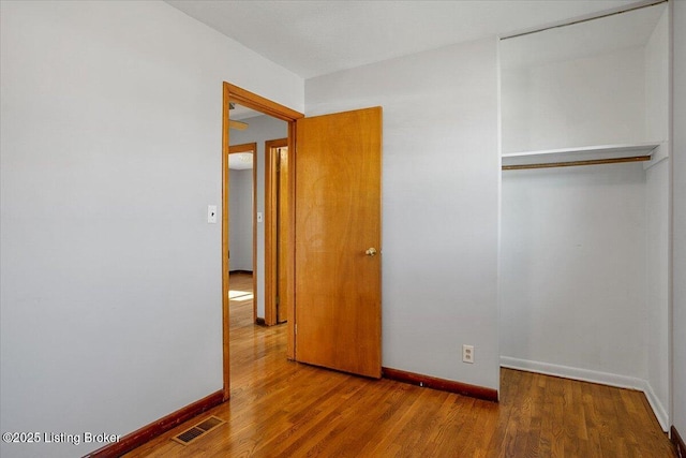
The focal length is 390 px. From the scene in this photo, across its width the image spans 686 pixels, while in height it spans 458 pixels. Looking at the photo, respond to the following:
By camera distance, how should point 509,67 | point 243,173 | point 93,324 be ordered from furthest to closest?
point 243,173 → point 509,67 → point 93,324

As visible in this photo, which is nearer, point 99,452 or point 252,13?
point 99,452

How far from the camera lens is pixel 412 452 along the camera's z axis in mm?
1990

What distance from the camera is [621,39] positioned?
2582 millimetres

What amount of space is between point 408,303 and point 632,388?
1630 millimetres

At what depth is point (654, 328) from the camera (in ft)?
8.32

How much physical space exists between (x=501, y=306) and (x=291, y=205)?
6.30 feet

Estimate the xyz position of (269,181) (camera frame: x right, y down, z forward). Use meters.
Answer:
(-0.84, -0.54, 4.50)

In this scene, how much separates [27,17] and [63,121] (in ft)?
1.40

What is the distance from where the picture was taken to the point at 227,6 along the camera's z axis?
2244 mm

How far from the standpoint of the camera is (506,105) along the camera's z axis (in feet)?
10.2

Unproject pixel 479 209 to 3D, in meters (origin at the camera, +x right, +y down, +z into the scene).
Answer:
(0.92, -0.13, 2.64)

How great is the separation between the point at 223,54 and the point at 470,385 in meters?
2.76

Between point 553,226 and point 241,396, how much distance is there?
2581 millimetres

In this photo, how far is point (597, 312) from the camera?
2850 mm

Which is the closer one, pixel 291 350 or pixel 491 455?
pixel 491 455

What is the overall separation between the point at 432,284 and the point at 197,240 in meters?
1.62

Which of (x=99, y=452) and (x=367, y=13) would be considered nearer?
(x=99, y=452)

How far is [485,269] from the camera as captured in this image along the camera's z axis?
2.63 m

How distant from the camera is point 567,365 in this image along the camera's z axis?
116 inches

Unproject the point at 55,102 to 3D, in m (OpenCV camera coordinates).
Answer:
(-1.28, -0.56, 1.74)

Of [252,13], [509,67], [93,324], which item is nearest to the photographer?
[93,324]

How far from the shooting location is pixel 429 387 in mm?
2803
